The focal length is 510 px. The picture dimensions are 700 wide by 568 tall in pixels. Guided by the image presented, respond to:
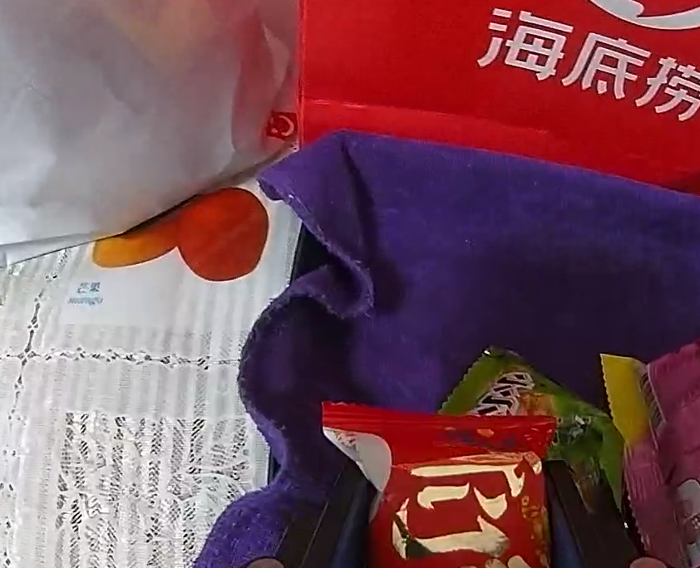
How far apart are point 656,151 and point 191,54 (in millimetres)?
196

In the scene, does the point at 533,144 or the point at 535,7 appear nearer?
the point at 535,7

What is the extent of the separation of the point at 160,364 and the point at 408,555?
0.13 meters

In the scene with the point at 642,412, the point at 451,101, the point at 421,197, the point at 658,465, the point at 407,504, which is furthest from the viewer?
the point at 421,197

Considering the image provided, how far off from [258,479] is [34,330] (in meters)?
0.12

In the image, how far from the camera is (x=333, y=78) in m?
0.19

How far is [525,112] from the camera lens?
0.19 metres

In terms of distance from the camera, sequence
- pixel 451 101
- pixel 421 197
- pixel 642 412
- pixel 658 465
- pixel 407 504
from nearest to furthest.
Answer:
pixel 407 504 < pixel 658 465 < pixel 642 412 < pixel 451 101 < pixel 421 197

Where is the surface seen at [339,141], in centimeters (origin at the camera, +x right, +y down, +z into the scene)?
(-0.6, -5.6, 19.8)

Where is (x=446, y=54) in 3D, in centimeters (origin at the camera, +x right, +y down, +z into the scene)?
(3.2, -8.6, 17.4)

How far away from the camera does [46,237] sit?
0.20 m

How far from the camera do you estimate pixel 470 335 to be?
0.644ft

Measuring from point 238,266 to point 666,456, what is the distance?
0.598ft

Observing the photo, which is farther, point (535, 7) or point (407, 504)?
point (535, 7)

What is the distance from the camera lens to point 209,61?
0.18m

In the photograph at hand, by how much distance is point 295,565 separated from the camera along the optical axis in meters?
0.07

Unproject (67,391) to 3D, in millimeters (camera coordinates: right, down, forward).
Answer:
(-114, 38, 178)

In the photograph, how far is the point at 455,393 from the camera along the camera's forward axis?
0.581 feet

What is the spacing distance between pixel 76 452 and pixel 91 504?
2.0 cm

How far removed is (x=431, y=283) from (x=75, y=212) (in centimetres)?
15.1

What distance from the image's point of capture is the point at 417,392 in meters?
0.18

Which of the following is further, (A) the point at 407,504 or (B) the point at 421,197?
(B) the point at 421,197

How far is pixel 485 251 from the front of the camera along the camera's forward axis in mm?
215
